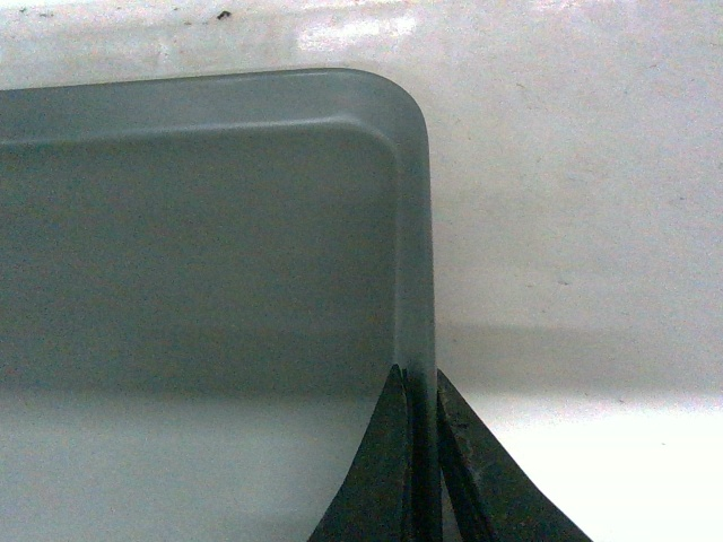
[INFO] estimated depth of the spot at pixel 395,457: 7.2 cm
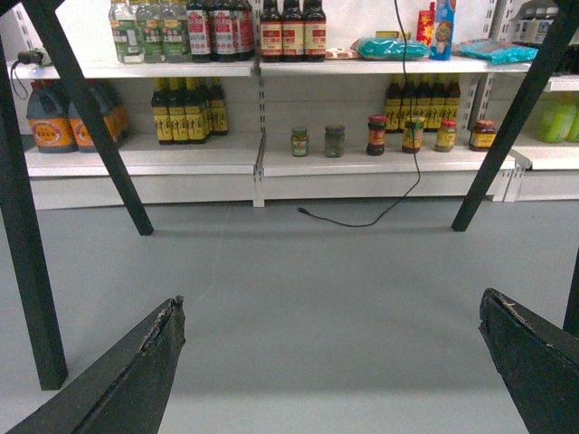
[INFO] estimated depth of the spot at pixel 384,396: 70.2 cm
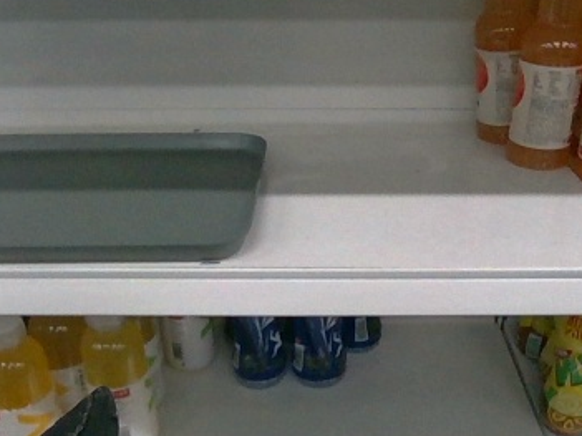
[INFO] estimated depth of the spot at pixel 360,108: 79.5 cm
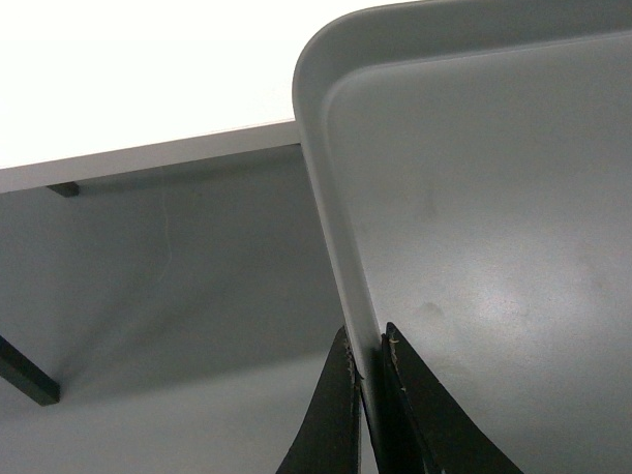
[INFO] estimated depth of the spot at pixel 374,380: 8.7 cm
